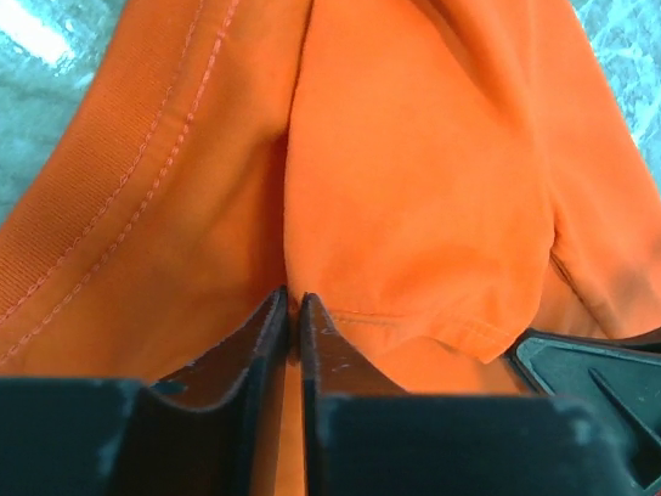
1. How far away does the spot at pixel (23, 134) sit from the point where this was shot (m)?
0.117
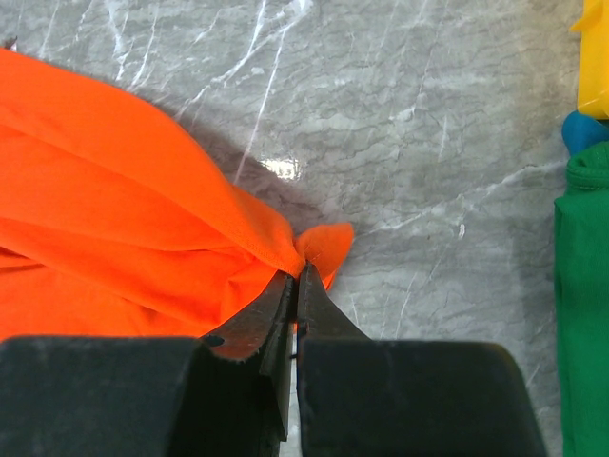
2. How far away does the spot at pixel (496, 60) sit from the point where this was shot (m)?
0.233
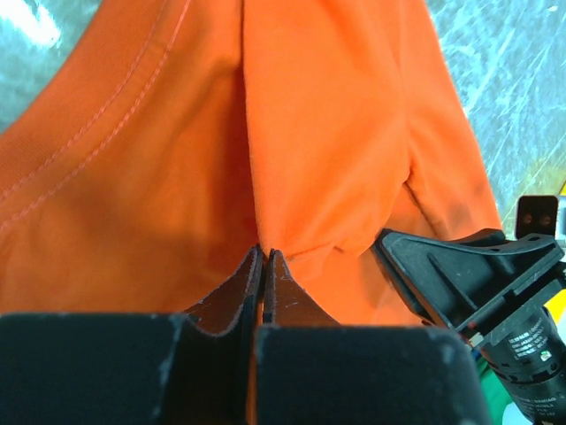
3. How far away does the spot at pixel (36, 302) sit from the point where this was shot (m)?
0.133
